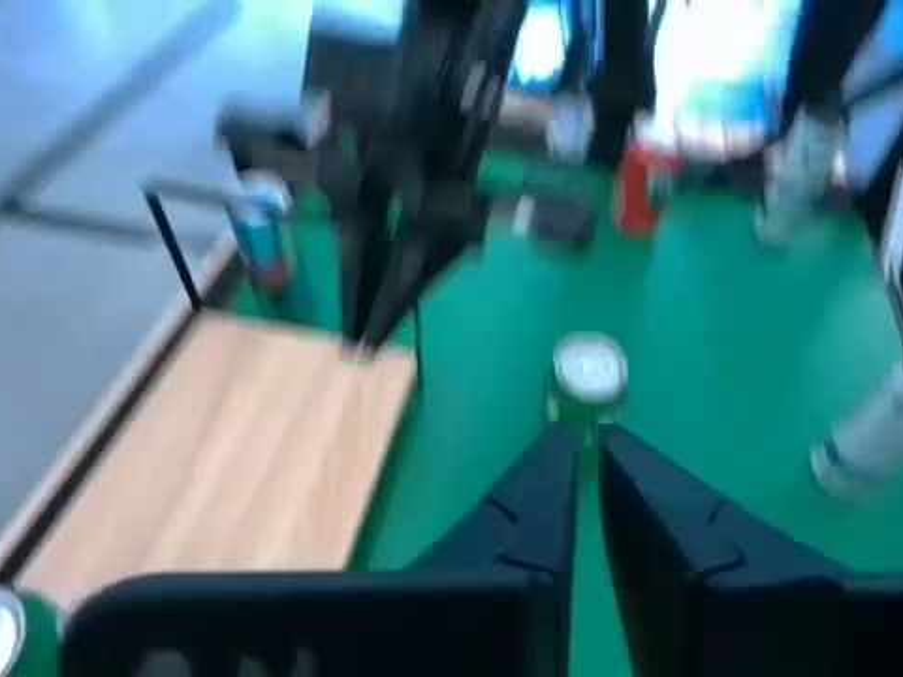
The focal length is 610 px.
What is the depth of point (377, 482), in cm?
50.6
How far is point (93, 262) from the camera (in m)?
1.679
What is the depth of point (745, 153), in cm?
82.1
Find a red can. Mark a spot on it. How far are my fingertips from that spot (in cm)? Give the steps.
Where the fingertips would meet: pixel (585, 450), depth ≈ 11.0 cm
Red can: pixel (649, 166), depth ≈ 66.8 cm
Ahead = object depth - fingertip depth = 66.8 - 11.0 = 55.8 cm
Right of the fingertips ≈ 12.3 cm
Down from the fingertips ≈ -21.4 cm
Distance = √(ahead² + right² + down²) = √(55.8² + 12.3² + (-21.4)²) = 61.0 cm
